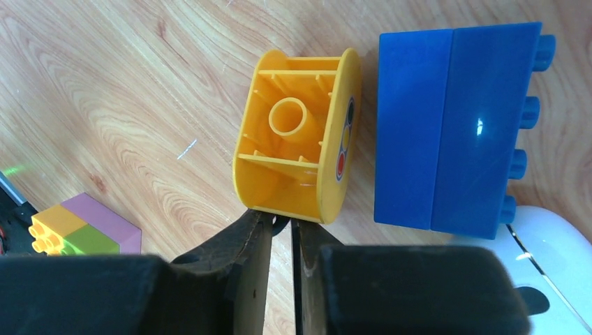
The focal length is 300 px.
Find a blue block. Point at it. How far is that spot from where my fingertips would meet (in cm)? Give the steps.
Where the fingertips would meet: pixel (280, 202), depth: about 14.9 cm
Blue block: pixel (414, 52), depth: about 8.4 cm
Ahead = object depth - fingertip depth = 8.4 - 14.9 = -6.5 cm
Right of the fingertips: about 4.0 cm
Down from the fingertips: about -5.0 cm
Distance = sqrt(ahead^2 + right^2 + down^2) = sqrt((-6.5)^2 + 4.0^2 + (-5.0)^2) = 9.1 cm
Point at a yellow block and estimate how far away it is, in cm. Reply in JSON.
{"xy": [56, 222], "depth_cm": 21.5}
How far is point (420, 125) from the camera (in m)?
0.09
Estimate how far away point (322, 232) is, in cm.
9.5
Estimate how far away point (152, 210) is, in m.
0.22
